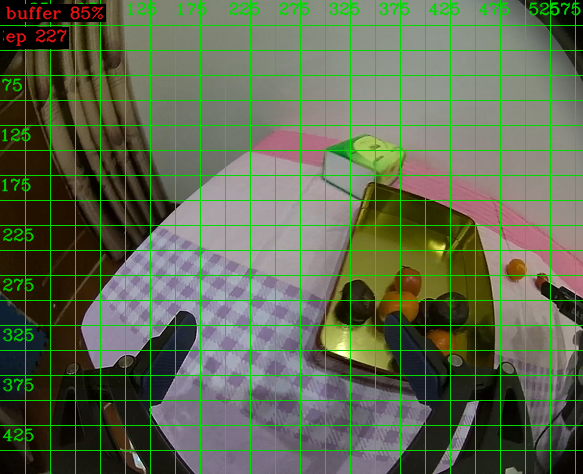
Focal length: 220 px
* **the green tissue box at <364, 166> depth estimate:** 29.6 centimeters
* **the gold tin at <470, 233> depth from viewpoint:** 24.6 centimeters
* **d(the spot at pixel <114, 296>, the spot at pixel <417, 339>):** 31.3 centimeters
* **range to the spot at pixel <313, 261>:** 25.8 centimeters
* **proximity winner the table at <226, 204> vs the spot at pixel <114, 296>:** the spot at pixel <114, 296>
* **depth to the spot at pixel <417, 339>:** 7.6 centimeters
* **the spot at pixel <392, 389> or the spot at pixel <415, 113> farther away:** the spot at pixel <415, 113>
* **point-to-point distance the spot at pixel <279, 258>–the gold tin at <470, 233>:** 27.3 centimeters
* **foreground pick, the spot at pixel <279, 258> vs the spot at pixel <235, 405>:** the spot at pixel <235, 405>
